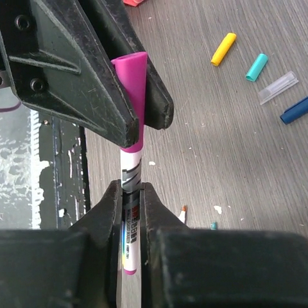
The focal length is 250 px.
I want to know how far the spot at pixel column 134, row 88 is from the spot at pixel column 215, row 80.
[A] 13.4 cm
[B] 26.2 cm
B
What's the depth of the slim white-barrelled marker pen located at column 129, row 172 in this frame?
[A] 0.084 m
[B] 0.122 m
B
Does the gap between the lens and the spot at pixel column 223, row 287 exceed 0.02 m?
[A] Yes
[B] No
A
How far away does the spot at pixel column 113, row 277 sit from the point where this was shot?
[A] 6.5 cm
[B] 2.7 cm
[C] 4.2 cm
A
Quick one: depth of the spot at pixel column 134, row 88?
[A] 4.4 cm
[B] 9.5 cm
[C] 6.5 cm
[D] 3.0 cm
B
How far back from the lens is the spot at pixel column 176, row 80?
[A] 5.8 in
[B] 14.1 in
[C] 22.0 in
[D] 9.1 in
B
